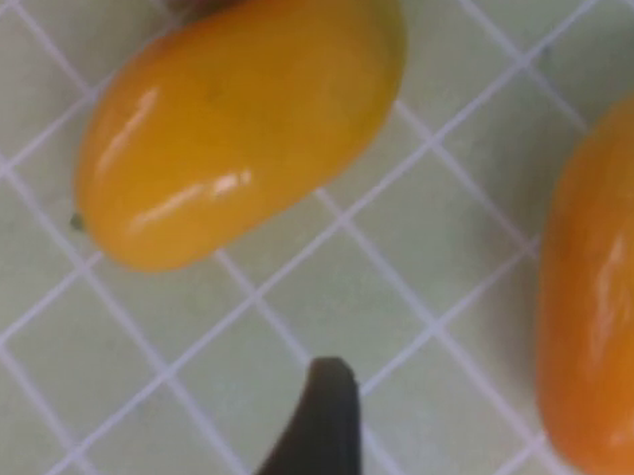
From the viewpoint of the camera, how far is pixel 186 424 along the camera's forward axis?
0.887 feet

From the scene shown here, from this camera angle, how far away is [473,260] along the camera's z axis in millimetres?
274

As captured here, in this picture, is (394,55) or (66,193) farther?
(66,193)

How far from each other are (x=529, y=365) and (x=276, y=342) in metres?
0.084

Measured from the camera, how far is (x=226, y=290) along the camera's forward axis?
10.91 inches

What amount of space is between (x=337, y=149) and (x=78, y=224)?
0.101m

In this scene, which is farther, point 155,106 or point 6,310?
point 6,310

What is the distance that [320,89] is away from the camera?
0.236 metres

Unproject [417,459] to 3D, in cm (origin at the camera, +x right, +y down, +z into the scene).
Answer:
(3.3, 7.3, 26.5)

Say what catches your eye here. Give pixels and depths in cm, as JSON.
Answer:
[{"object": "mango", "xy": [630, 290], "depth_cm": 21.2}]

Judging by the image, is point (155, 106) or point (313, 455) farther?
point (155, 106)

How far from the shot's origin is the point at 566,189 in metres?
0.234

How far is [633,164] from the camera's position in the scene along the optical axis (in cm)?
22.1

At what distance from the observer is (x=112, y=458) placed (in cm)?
27.0

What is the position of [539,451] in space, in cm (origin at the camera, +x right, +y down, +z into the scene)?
(7.1, 6.9, 26.2)

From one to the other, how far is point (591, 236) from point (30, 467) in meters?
0.194

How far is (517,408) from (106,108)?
16.0cm

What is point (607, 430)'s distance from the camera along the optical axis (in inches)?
8.50
